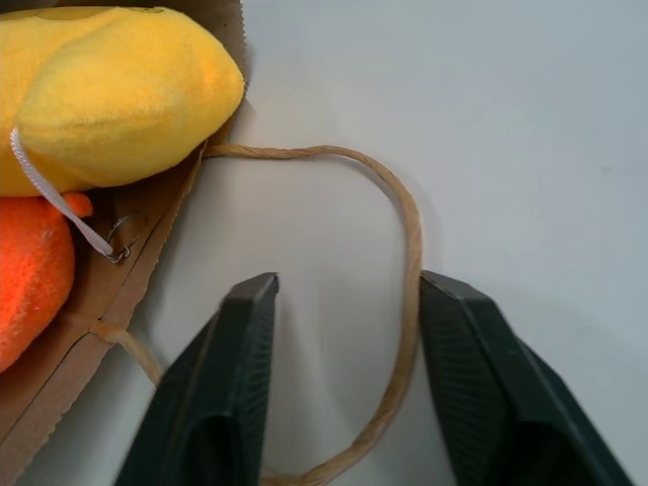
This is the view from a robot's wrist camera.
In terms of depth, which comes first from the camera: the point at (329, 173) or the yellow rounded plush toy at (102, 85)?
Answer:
The yellow rounded plush toy at (102, 85)
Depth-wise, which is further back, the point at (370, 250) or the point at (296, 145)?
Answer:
The point at (296, 145)
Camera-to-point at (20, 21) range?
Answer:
12.0 centimetres
